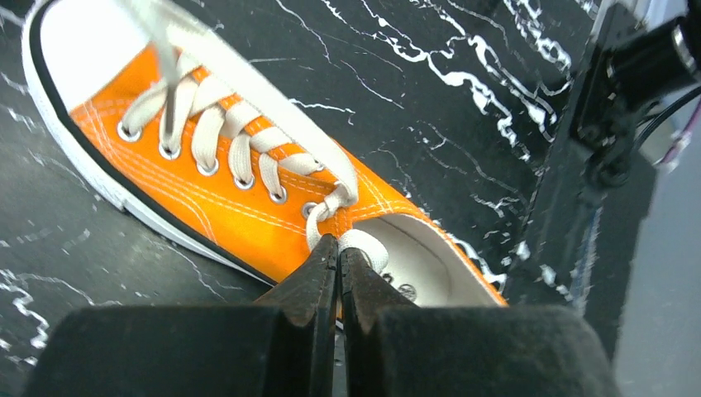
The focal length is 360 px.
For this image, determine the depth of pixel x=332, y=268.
111 mm
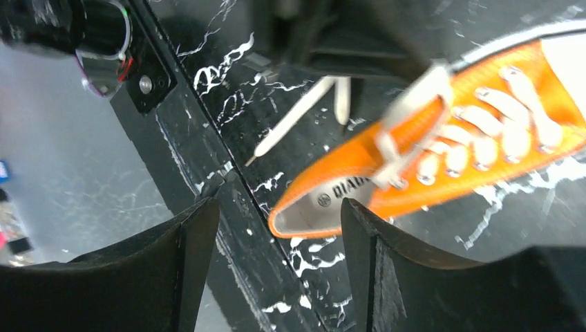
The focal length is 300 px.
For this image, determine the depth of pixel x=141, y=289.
71 mm
